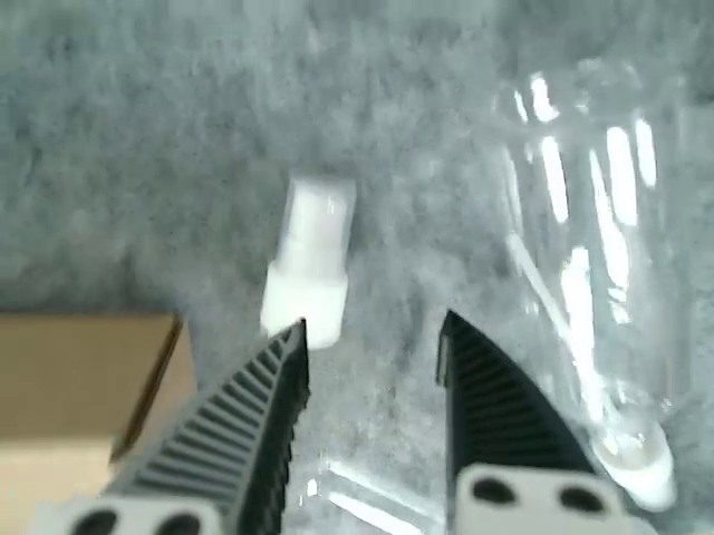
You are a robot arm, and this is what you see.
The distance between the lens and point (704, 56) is 140 millimetres.
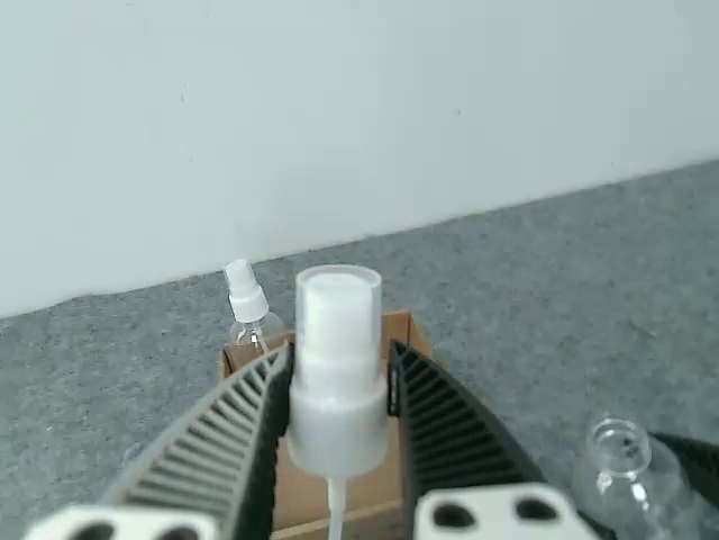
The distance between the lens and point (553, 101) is 552 millimetres.
